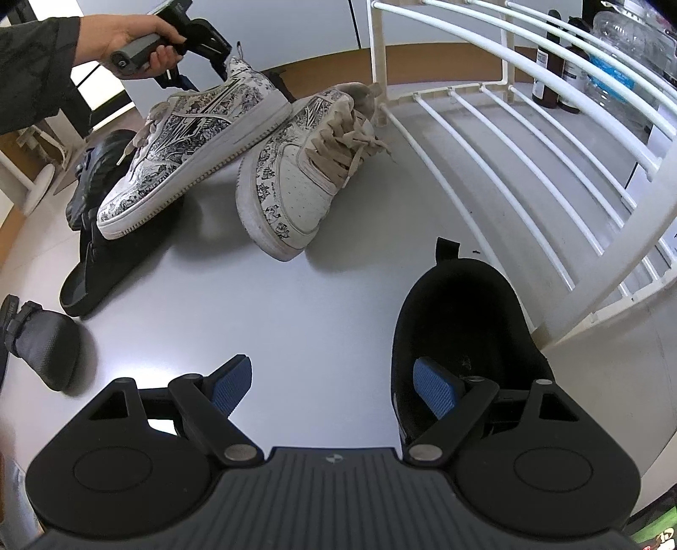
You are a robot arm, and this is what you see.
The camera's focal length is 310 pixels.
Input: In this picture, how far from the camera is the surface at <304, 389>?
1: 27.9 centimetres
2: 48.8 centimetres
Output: 1
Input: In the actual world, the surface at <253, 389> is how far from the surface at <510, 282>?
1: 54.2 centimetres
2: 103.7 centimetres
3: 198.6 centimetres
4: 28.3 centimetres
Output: 4
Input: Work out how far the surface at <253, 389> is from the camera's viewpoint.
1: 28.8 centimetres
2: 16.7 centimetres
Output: 1
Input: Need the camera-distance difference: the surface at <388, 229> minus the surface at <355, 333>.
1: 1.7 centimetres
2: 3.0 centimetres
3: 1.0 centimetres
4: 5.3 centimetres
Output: 4
